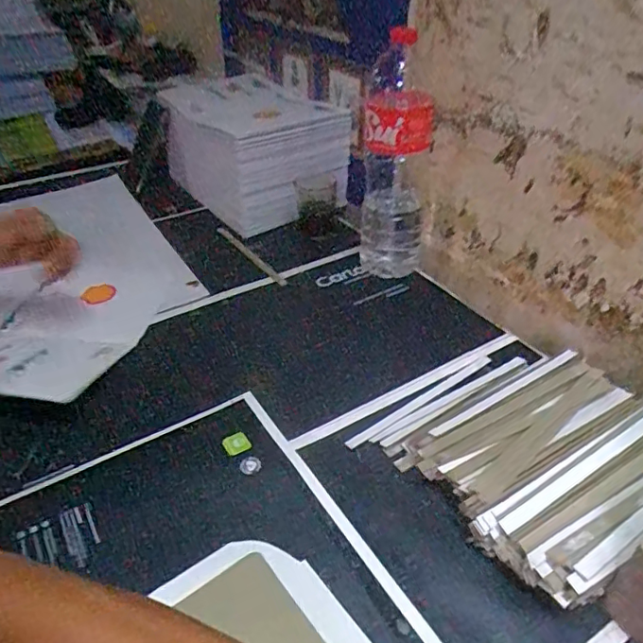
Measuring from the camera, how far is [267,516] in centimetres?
49.5

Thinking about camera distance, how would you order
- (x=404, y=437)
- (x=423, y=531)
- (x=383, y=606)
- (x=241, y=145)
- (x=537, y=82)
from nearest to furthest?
(x=383, y=606), (x=423, y=531), (x=404, y=437), (x=537, y=82), (x=241, y=145)

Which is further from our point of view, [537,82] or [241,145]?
[241,145]

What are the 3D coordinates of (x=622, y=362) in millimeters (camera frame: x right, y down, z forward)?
(354, 48, 642)

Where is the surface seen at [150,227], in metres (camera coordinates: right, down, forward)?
(-0.262, -0.144, 0.836)

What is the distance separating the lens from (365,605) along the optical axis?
42.9cm

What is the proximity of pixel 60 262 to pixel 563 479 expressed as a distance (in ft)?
1.952

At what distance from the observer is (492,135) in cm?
67.6

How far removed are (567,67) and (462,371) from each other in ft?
1.125

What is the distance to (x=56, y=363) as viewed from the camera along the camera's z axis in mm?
605

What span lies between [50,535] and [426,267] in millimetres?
604

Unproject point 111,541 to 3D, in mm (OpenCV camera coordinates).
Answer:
(-184, 192, 476)

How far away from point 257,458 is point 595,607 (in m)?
0.307

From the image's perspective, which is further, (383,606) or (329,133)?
(329,133)

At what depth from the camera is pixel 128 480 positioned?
51.9cm

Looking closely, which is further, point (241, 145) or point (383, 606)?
point (241, 145)

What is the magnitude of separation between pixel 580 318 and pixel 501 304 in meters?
0.112

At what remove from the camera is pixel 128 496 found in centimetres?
50.9

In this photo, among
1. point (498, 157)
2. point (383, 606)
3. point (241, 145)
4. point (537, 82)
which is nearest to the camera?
point (383, 606)

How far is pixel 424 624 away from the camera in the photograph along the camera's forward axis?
1.359 feet

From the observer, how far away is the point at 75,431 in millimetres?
565

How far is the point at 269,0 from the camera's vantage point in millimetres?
761

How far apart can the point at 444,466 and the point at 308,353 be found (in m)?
0.311
